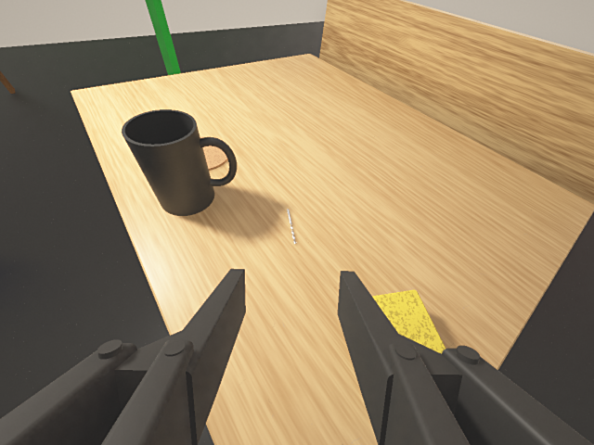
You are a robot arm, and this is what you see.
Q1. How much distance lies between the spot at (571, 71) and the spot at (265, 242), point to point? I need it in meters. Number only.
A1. 0.572

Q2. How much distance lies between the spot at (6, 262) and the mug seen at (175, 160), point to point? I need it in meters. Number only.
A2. 1.654

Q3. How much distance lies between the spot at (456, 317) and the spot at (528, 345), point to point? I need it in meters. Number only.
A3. 1.421

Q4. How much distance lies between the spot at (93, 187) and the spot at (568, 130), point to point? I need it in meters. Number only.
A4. 2.135

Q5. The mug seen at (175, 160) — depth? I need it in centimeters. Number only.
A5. 24.1

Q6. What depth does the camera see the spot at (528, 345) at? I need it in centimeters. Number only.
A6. 115.4

